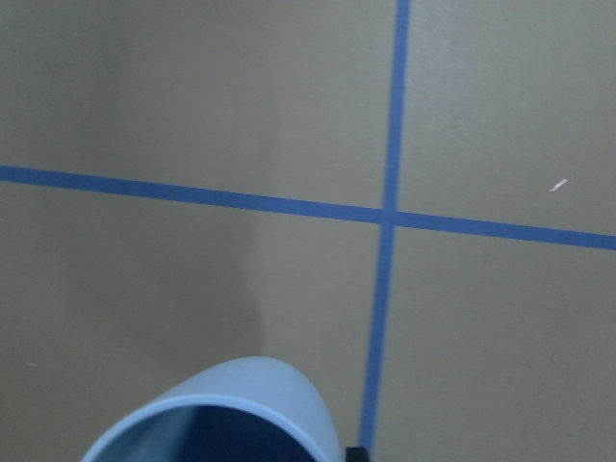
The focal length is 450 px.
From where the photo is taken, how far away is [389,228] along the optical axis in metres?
0.287

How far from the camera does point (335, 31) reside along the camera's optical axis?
30.4 cm

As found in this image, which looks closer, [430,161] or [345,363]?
[345,363]

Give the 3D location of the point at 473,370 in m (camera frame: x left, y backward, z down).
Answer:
(-0.103, -0.279, 0.085)

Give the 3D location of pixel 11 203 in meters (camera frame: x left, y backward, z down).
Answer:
(0.181, -0.272, -0.018)

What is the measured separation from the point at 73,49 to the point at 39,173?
0.277 ft

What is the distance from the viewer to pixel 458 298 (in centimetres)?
28.4

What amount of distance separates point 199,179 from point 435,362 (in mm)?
186

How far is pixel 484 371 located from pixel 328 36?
241mm

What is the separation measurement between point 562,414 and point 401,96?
22.8 centimetres

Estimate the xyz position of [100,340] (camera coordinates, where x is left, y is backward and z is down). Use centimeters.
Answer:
(12.3, -26.4, 6.3)

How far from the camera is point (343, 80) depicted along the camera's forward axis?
29.9cm

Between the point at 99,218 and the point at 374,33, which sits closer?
the point at 99,218

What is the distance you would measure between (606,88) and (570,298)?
6.01 inches

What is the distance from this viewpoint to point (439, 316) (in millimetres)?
282

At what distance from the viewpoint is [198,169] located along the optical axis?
283 millimetres

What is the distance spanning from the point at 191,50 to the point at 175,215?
11.0cm

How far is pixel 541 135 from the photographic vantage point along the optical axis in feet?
1.001

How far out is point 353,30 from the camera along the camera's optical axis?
0.305 meters

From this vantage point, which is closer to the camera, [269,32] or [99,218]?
[99,218]

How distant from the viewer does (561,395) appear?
281 millimetres
